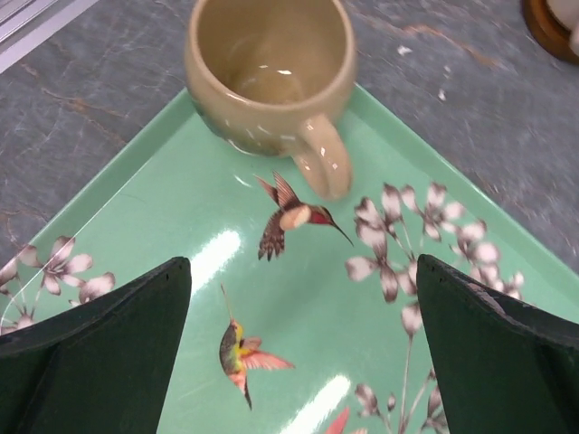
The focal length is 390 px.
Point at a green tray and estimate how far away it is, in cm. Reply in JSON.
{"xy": [176, 201], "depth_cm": 27.2}
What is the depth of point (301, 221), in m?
0.280
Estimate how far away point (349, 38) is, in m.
0.209
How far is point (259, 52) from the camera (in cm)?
27.1
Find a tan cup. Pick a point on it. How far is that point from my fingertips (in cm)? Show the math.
Where the fingertips would meet: pixel (301, 267), depth ≈ 14.9 cm
Tan cup: pixel (270, 47), depth ≈ 26.8 cm
Forward = object depth - fingertip depth = 26.8 - 14.9 = 11.9 cm
Right of the fingertips ≈ -2.3 cm
Down from the fingertips ≈ -13.6 cm
Straight-line distance = √(forward² + right² + down²) = √(11.9² + (-2.3)² + (-13.6)²) = 18.2 cm
